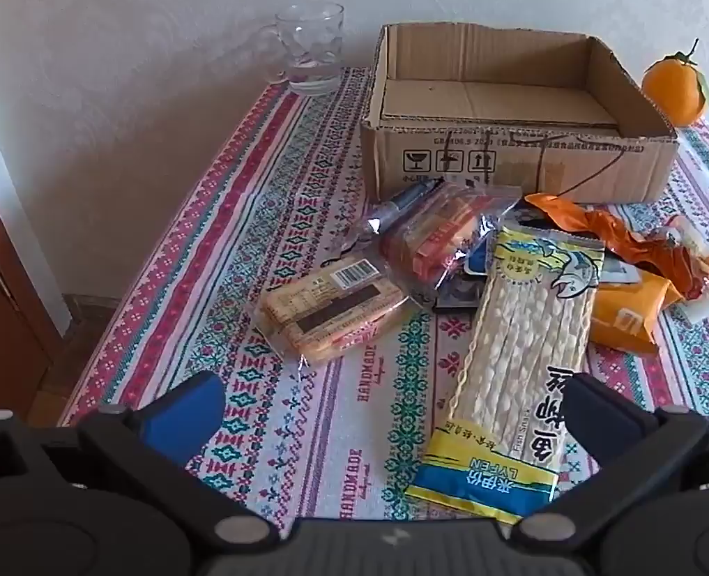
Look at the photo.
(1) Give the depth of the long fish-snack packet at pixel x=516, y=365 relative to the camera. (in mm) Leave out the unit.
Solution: 263
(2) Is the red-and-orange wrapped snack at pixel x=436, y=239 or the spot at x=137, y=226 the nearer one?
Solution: red-and-orange wrapped snack at pixel x=436, y=239
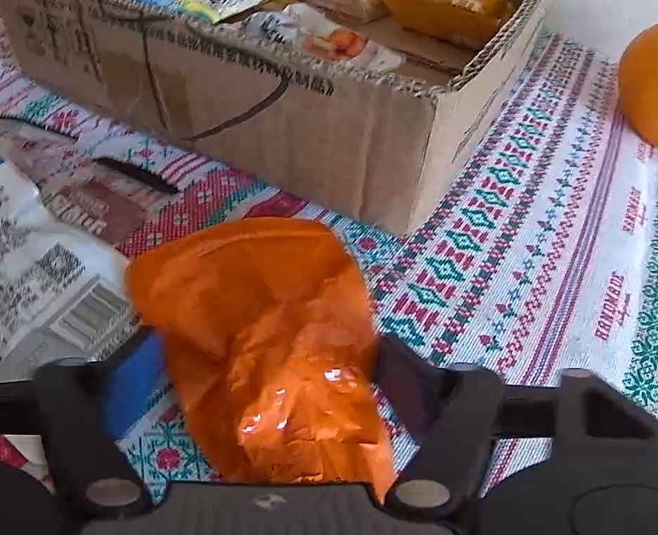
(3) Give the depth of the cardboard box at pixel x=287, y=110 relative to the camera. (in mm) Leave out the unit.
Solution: 171
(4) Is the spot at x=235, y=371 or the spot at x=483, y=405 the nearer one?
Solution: spot at x=483, y=405
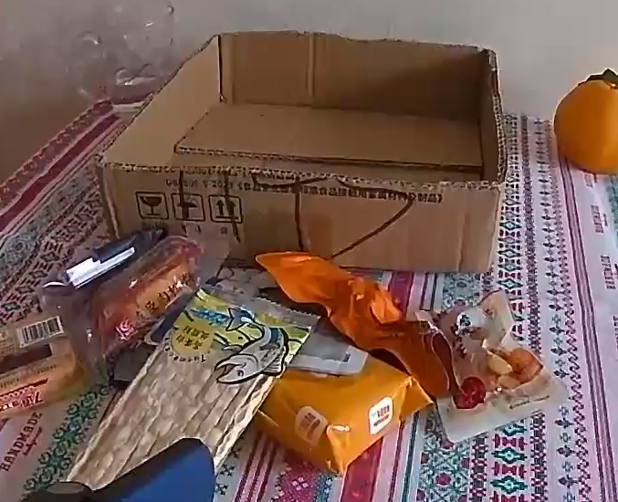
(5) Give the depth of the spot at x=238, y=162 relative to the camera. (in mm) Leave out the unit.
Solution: 535
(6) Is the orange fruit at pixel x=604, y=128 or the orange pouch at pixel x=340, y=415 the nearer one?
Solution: orange pouch
